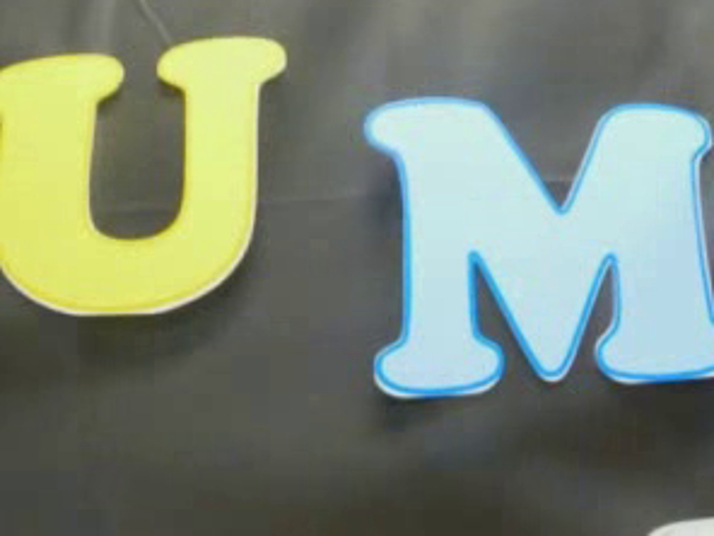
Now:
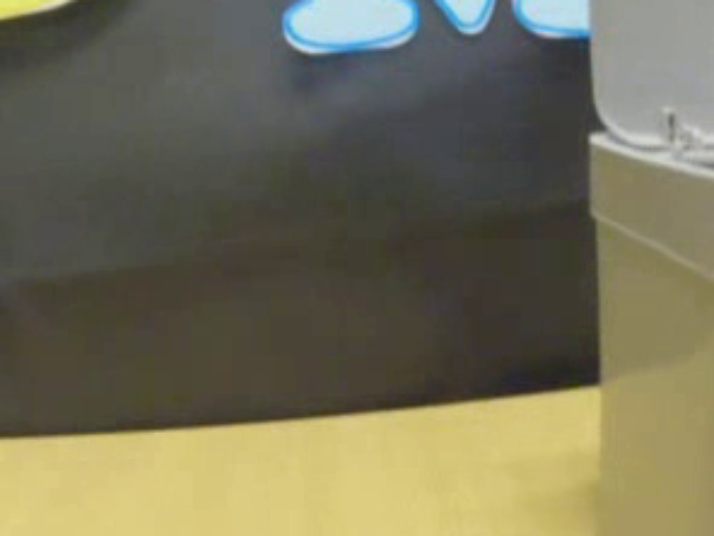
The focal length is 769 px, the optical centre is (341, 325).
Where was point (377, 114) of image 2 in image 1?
[457, 456]
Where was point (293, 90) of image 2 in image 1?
[379, 429]
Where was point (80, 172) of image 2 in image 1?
[170, 473]
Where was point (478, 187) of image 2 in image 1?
[547, 519]
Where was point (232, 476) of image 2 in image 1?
out of view
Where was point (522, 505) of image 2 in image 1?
out of view
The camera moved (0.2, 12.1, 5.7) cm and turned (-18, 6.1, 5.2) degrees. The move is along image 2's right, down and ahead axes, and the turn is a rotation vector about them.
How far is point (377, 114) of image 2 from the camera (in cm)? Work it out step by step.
Same point in image 1: (457, 456)
Lens distortion: too large to triangulate
Depth by eye ≈ 71.9 cm
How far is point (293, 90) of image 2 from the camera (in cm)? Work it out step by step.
Same point in image 1: (379, 429)
Lens distortion: too large to triangulate
Depth by eye ≈ 70.8 cm
